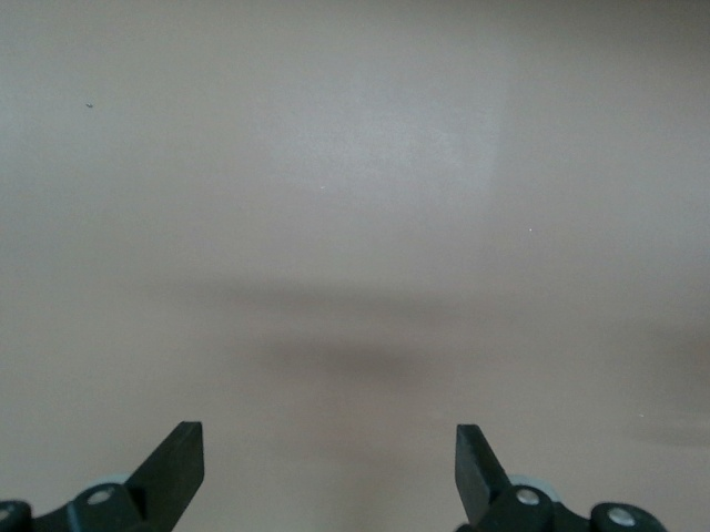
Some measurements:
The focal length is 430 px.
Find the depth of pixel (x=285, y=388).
59.4 cm from the camera.
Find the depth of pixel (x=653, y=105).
53.0 cm from the camera.
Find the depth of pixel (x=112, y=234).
56.4 cm from the camera.
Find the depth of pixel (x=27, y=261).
57.1 cm from the camera.
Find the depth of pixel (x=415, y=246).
56.2 cm from the camera.
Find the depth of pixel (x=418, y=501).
61.8 cm from the camera.
